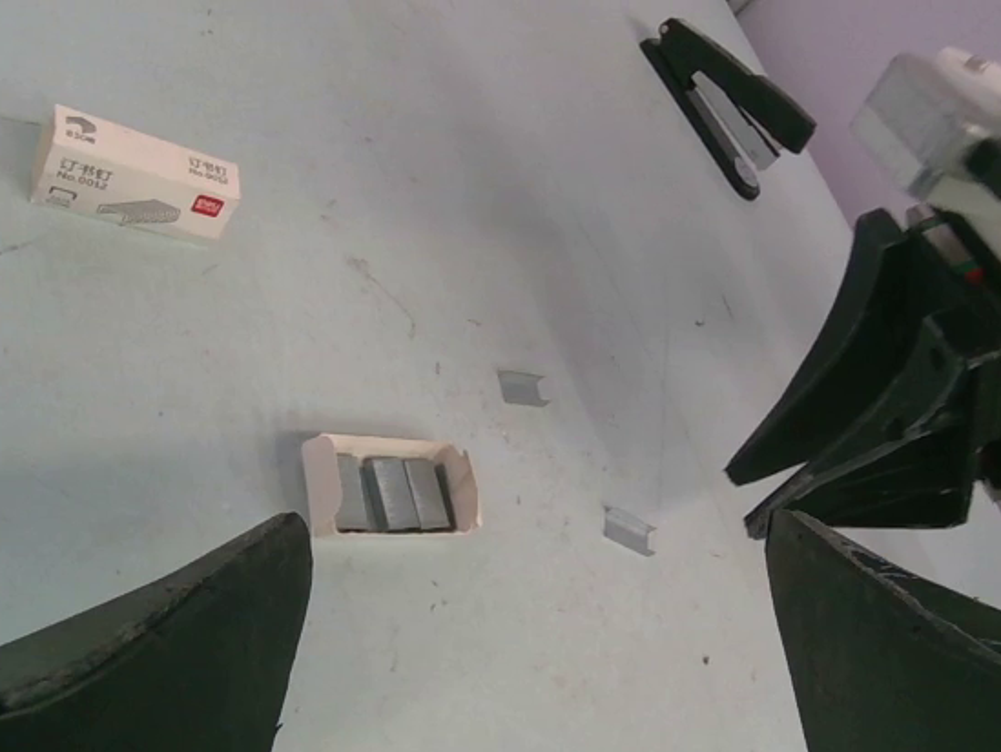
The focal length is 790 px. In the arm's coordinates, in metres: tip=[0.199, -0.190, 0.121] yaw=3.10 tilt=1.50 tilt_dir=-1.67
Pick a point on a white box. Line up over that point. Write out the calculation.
White box: at (119, 176)
Where the gripper would land: (278, 682)
Error right in the picture ≈ -0.087 m
Error up in the picture ≈ 0.128 m
Picture right, in the arm's axes = (cos(yaw), sin(yaw)) = (cos(3.10), sin(3.10)) = (-0.999, 0.042)
Picture up, in the arm's axes = (-sin(yaw), cos(yaw)) = (-0.042, -0.999)
Move = error right * picture right + error up * picture up = -0.087 * (-0.999, 0.042) + 0.128 * (-0.042, -0.999) = (0.082, -0.132) m
New position = tip + move = (0.199, -0.190) + (0.082, -0.132) = (0.281, -0.322) m
Distance to move = sqrt(0.082^2 + (-0.132)^2) = 0.155 m
Lined up already (within 0.02 m)? 0.155 >= 0.02, so no
